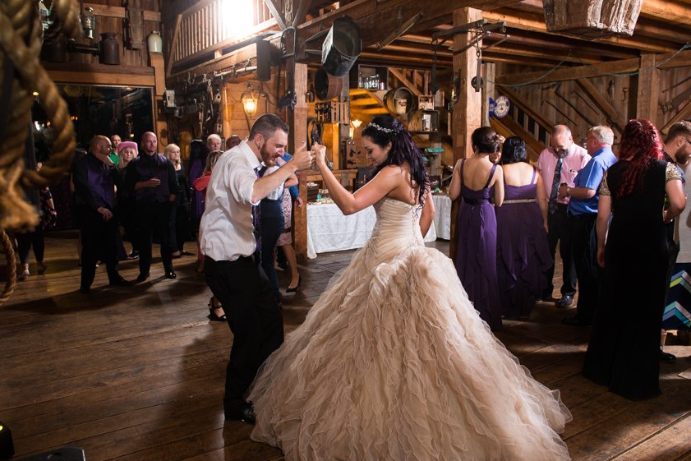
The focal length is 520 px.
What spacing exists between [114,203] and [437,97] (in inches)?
292

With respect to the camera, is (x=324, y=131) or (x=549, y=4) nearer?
(x=549, y=4)

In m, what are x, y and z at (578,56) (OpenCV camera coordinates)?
(4.07, -3.04, 9.08)

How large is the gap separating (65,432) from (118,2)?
10.4 m

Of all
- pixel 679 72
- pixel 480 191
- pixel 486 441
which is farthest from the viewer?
pixel 679 72

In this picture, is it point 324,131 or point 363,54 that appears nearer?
point 363,54

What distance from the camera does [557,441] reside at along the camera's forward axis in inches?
95.4

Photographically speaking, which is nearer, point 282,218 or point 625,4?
point 625,4

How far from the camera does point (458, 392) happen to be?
7.33ft

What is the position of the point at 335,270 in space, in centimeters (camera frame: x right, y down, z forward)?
(-12, 49, 634)

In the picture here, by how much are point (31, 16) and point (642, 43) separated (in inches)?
344

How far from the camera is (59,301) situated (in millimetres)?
5197

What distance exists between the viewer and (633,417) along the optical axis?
2.81 metres

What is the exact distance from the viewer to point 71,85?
33.5ft

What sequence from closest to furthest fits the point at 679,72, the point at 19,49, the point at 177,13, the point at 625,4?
1. the point at 19,49
2. the point at 625,4
3. the point at 679,72
4. the point at 177,13

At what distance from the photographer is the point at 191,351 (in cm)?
385

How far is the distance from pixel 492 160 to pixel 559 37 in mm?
4185

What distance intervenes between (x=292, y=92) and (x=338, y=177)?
9.51 ft

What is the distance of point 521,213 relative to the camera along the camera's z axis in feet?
15.1

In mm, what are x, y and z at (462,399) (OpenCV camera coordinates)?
(504, 730, 2225)

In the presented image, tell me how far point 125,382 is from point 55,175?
9.59 ft

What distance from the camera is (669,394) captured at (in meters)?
3.09

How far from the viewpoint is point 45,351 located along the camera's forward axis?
387 centimetres
